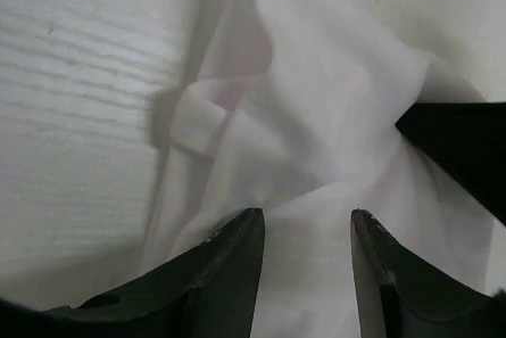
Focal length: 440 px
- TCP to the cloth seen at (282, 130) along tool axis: 0.022 m
